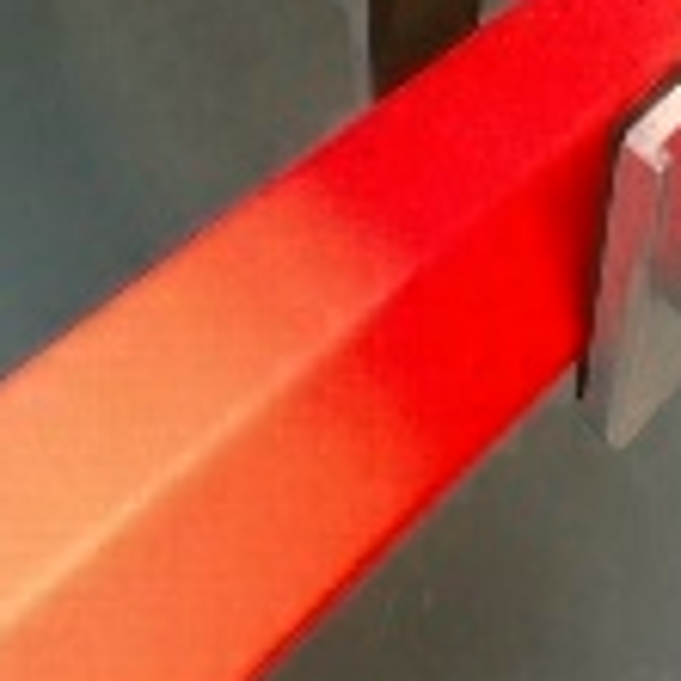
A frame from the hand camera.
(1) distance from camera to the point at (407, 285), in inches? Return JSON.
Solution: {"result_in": 4.6}
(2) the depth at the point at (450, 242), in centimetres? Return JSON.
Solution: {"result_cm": 12.0}
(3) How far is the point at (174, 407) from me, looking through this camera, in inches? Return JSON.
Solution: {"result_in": 4.3}
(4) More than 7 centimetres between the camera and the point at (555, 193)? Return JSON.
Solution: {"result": true}
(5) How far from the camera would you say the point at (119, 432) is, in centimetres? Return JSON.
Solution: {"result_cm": 10.7}
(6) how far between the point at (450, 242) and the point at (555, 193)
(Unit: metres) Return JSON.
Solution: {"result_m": 0.018}
